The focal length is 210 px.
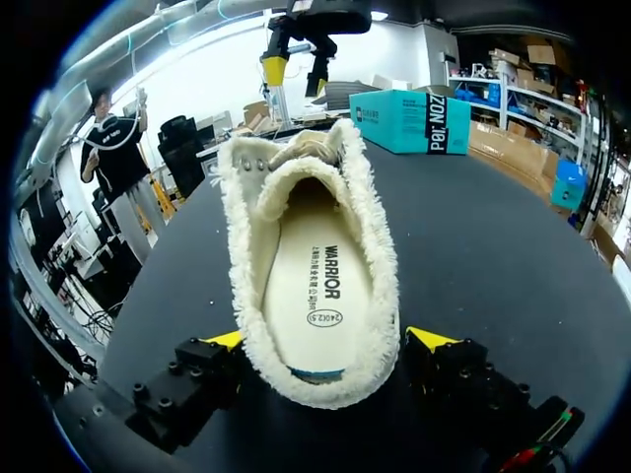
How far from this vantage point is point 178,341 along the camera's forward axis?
0.120 m

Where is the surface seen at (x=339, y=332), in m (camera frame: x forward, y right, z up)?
(0.085, 0.005, -0.035)

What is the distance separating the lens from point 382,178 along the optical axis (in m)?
0.294

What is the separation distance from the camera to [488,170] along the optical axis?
0.331 metres

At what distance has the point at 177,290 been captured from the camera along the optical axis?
0.532 feet

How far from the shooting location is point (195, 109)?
2104mm

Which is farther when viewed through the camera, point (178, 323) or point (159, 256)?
point (159, 256)

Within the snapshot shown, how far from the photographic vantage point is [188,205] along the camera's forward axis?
32.6 centimetres

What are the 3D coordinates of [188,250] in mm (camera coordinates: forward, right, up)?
(210, -169, 1)

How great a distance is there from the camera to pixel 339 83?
2158mm

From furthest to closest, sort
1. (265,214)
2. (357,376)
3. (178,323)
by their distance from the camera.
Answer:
(178,323), (265,214), (357,376)

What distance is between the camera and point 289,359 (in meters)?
0.069

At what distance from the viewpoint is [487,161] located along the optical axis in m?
0.594

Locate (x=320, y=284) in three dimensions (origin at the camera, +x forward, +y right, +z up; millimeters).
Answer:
(104, -4, -17)

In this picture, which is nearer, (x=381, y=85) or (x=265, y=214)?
(x=265, y=214)

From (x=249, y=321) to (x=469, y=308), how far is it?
14.0cm

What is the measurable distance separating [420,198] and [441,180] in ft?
0.289

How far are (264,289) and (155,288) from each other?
17.7 centimetres

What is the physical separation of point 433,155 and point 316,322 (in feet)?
1.546

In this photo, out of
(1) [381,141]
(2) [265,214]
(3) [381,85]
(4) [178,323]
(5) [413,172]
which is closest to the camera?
(2) [265,214]

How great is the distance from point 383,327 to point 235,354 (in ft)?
0.208

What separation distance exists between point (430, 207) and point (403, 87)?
3.305 meters
